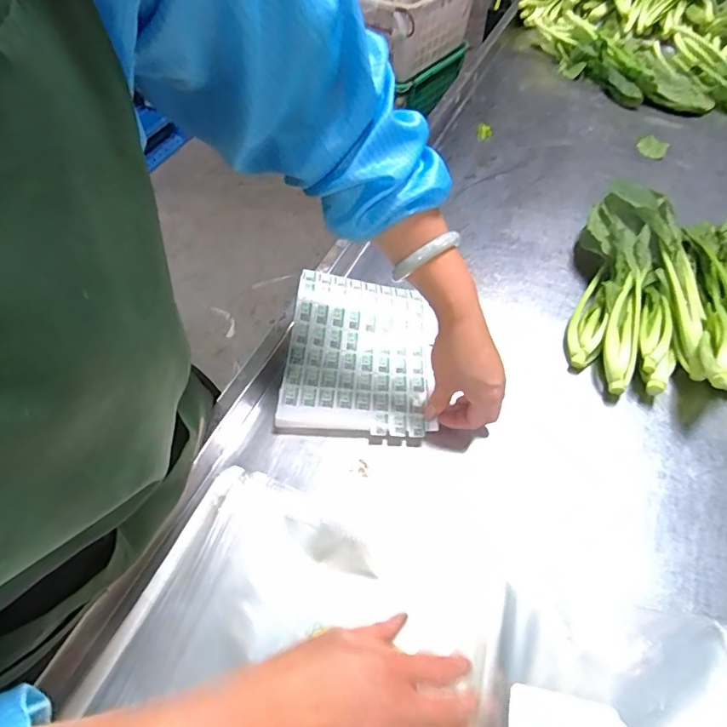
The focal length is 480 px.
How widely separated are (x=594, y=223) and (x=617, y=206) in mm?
41

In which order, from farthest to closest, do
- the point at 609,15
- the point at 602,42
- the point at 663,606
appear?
the point at 609,15 → the point at 602,42 → the point at 663,606

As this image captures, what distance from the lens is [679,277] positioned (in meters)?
0.591

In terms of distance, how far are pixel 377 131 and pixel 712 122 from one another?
0.857 m

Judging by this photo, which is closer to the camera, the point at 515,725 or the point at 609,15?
the point at 515,725

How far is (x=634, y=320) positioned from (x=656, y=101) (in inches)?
22.98

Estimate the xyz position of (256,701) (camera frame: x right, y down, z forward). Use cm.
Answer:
(-6.4, 20.1, 28.9)

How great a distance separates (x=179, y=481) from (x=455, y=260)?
0.989 ft

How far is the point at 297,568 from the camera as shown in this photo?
1.408 ft

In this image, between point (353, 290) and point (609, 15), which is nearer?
point (353, 290)

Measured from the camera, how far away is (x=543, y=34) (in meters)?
1.056

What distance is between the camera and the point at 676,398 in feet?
1.816

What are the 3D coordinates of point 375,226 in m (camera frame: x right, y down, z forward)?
(0.010, -0.115, 0.408)

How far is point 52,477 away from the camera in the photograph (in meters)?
0.199

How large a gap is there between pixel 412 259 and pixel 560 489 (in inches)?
11.12

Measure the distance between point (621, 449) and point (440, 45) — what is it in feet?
6.909

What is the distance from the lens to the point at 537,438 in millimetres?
540

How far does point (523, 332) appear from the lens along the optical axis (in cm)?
61.7

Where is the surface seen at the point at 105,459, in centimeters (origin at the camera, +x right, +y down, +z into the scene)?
(-12.2, 4.5, 22.9)

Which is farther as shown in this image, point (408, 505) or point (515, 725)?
point (408, 505)

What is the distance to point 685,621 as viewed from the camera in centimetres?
40.7

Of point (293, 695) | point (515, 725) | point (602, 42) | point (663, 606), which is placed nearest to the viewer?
point (293, 695)

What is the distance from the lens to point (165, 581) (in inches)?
17.13
